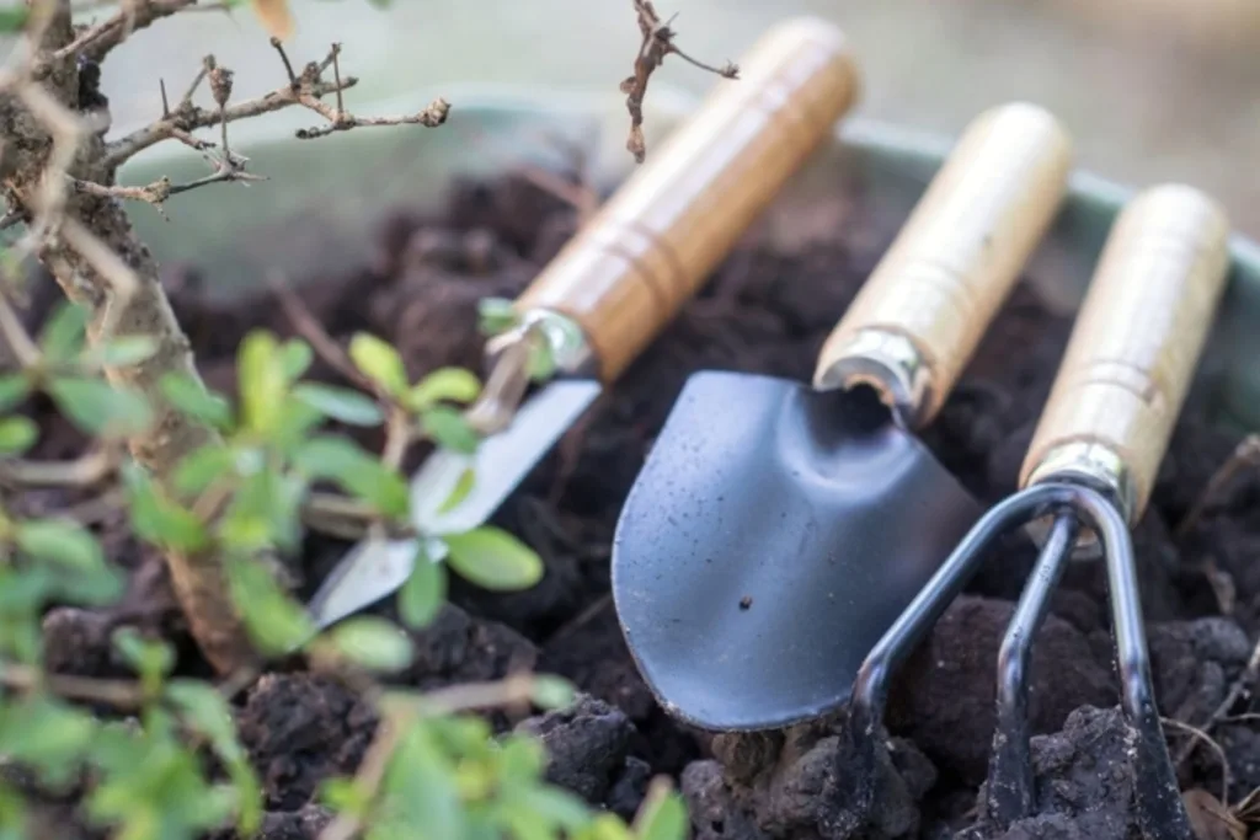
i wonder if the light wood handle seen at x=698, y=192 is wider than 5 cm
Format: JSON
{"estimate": false}
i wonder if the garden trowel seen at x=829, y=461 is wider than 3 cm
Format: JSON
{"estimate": true}
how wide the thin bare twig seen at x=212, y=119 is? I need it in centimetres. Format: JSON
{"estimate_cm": 0.3}
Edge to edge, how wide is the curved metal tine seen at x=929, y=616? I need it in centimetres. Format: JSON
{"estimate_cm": 0.5}
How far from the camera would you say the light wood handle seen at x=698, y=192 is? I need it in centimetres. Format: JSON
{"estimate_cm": 45.3}
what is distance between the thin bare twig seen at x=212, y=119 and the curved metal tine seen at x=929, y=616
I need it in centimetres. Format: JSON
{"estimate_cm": 14.8}
